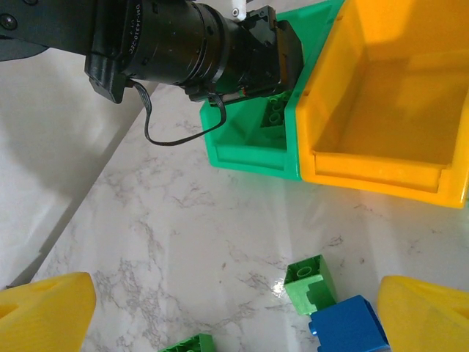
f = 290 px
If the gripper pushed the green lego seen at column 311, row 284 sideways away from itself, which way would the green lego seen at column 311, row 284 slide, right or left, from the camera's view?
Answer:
right
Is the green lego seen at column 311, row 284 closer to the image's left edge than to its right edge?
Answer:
no
